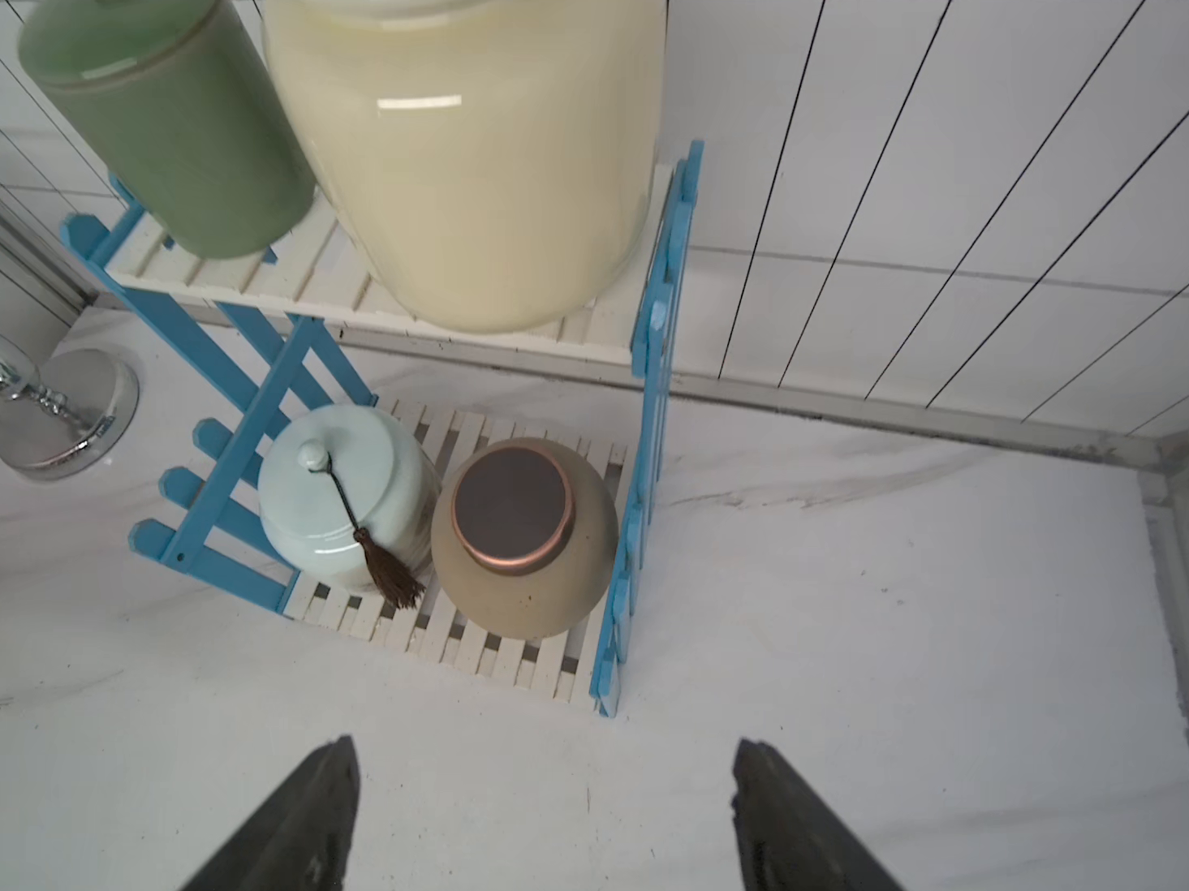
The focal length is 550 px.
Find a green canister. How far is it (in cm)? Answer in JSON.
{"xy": [135, 49], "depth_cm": 19.4}
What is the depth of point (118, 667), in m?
0.480
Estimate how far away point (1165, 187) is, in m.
0.306
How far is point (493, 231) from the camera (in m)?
0.176
